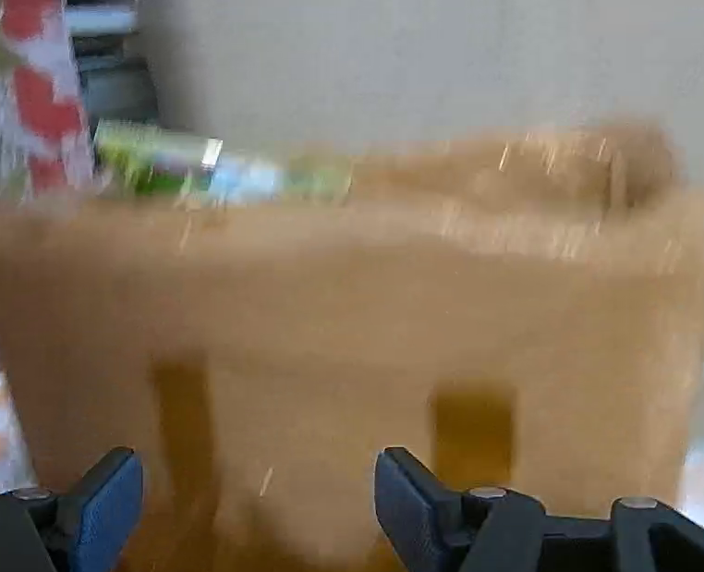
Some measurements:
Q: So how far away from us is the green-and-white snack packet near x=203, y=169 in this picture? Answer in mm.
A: About 339 millimetres
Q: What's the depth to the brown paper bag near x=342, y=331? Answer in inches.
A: About 8.6 inches
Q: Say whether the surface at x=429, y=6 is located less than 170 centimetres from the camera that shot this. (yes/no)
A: Yes
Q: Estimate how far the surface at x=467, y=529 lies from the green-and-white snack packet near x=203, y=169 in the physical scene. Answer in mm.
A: About 279 millimetres
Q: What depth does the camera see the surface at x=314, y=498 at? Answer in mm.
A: About 243 millimetres
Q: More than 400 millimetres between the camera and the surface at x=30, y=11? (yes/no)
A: Yes
